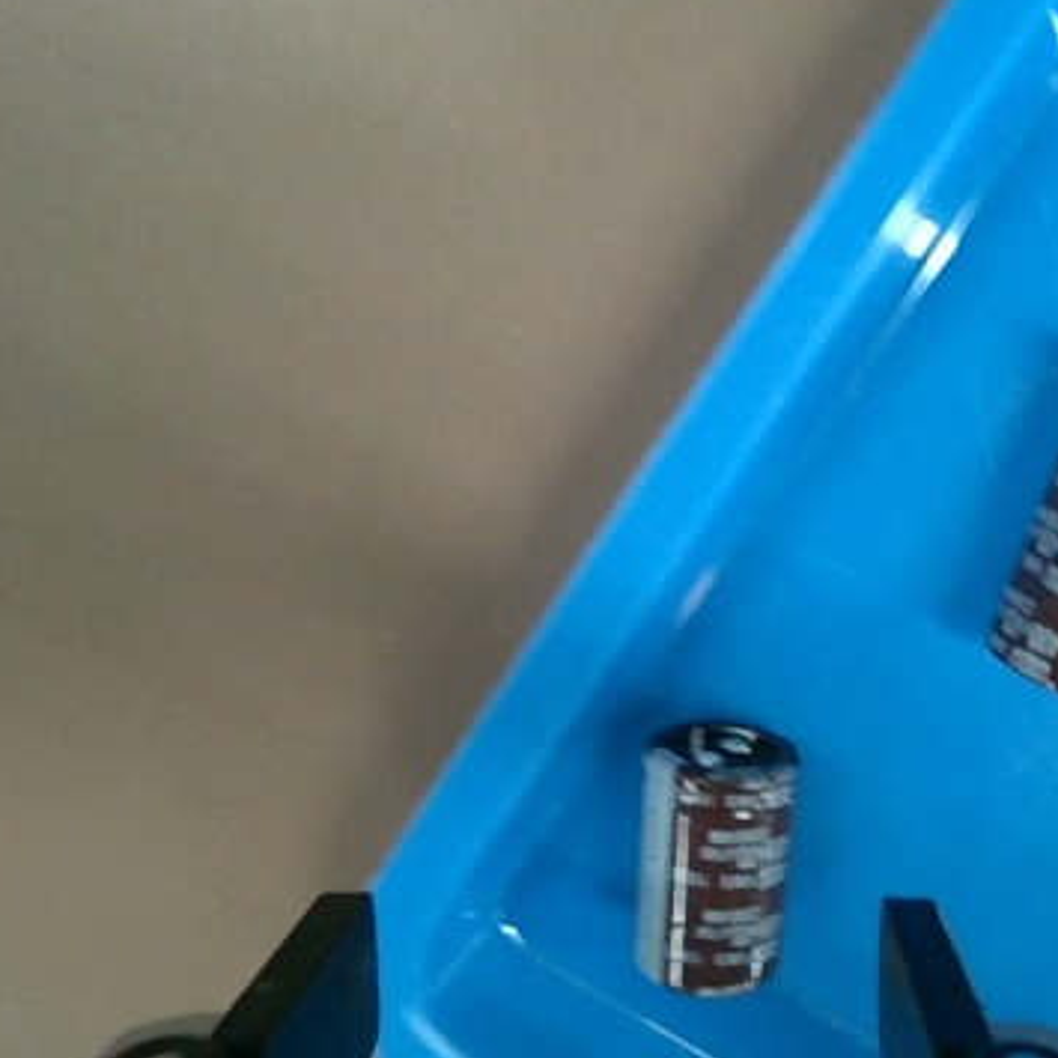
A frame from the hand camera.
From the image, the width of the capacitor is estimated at 0.028 meters.
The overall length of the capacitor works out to 0.052 meters.
